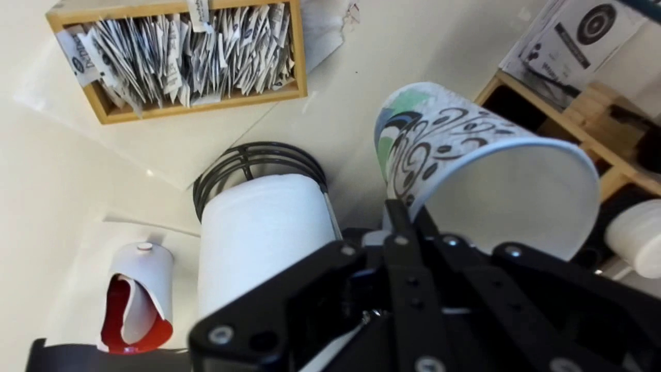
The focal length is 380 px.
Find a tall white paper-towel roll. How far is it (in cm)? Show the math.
Position in the image: (267, 225)
Opposite edges: (199, 262), (320, 190)
Apparent size = √((320 − 199)² + (262 − 190)²) = 141 px
Physical size ≈ 14.5 cm
Distance = focal length × physical size / apparent size = 380 × 14.5 / 141 = 39.1 cm
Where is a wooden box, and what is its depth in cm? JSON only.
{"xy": [81, 16], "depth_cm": 26.3}
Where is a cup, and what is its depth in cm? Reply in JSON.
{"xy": [471, 192], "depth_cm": 23.4}
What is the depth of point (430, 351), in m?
0.072
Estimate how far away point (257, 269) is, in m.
0.331
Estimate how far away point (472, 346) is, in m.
0.084
